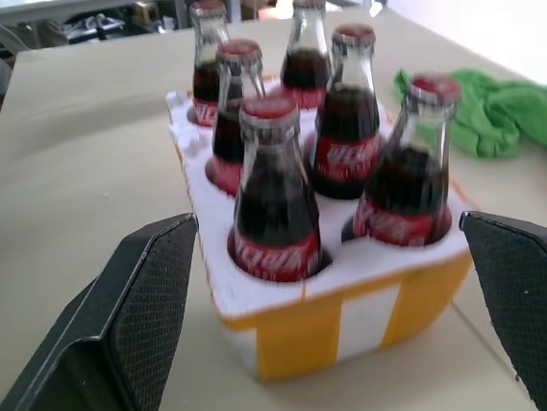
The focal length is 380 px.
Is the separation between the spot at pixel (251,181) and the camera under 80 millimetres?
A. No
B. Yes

A

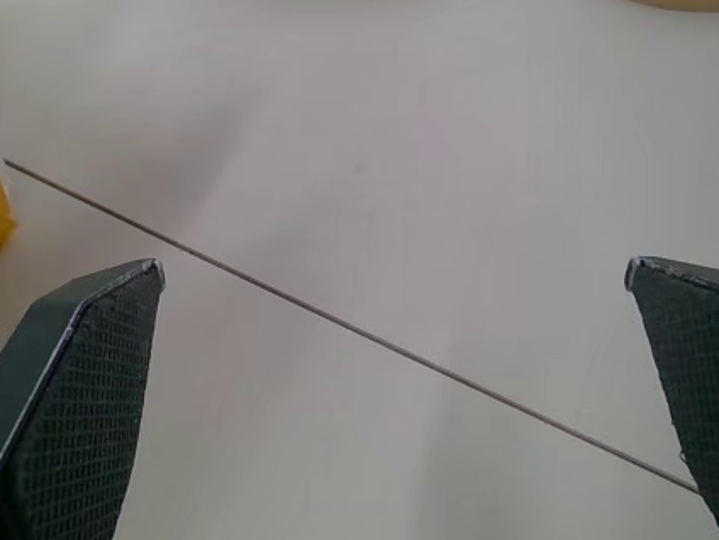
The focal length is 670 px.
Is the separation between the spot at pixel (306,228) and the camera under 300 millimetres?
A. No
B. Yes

B

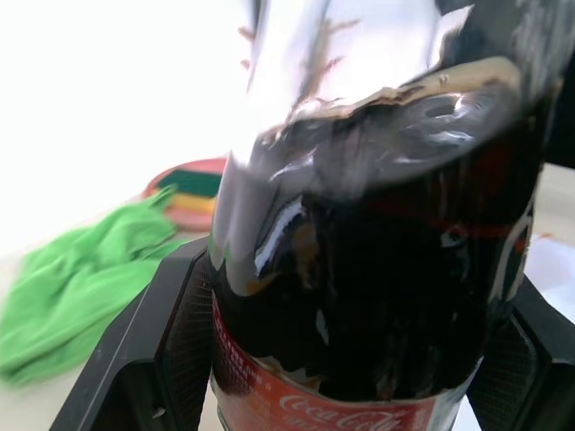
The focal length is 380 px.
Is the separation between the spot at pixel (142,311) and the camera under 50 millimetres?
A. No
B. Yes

A

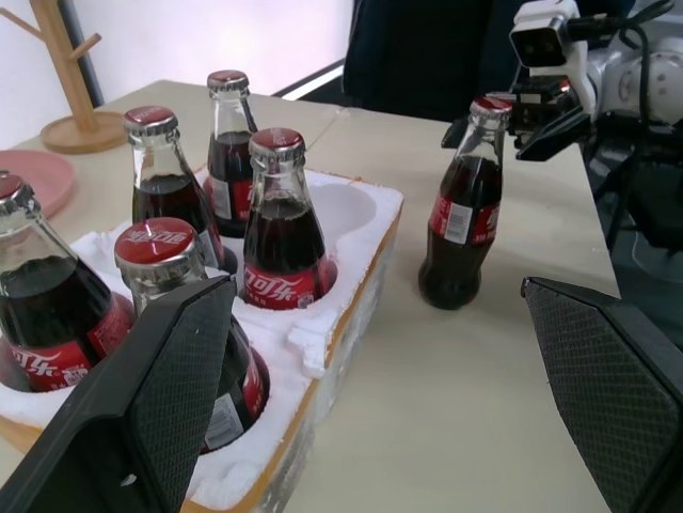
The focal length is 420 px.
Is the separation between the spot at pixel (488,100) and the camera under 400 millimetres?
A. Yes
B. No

A

